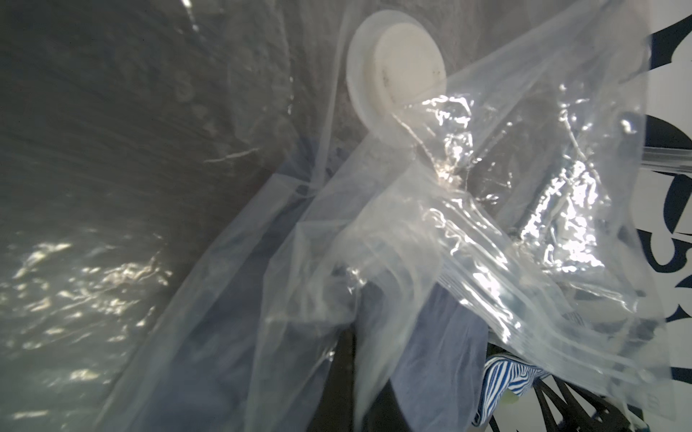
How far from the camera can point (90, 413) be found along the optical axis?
0.329 feet

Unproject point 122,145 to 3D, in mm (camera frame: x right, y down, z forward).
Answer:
(-79, -22, 85)

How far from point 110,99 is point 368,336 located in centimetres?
11.8

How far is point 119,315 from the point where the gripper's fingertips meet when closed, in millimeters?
93

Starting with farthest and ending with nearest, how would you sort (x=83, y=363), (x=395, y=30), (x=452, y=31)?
(x=452, y=31), (x=395, y=30), (x=83, y=363)

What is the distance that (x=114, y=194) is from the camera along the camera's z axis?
0.087 metres

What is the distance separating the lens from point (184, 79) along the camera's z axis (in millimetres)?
90

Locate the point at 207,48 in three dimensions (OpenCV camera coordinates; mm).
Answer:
(-53, -58, 91)

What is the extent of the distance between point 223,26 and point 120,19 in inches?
1.22

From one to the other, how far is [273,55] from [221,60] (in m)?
0.021

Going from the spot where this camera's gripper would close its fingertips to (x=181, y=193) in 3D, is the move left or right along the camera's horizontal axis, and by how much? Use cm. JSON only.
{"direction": "left", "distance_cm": 6.8}

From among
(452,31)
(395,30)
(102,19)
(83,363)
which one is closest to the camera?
(102,19)

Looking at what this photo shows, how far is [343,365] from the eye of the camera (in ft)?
0.242

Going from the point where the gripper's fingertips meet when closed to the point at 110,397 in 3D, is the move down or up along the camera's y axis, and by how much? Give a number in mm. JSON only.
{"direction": "down", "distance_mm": 23}

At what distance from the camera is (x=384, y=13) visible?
122mm

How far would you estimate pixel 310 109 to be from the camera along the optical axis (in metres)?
0.119

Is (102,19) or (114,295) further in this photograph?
(114,295)

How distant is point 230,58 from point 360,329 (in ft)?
0.372

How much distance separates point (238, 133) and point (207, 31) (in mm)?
35

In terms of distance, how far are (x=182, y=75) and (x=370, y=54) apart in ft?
0.275

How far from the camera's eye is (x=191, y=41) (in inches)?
3.48

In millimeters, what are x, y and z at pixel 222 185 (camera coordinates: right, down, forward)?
(-55, -11, 107)

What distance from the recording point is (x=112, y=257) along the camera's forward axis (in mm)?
92

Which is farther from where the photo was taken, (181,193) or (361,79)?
(361,79)

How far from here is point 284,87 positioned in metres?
0.110

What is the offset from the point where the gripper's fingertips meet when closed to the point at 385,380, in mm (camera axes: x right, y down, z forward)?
(11, -5, -26)
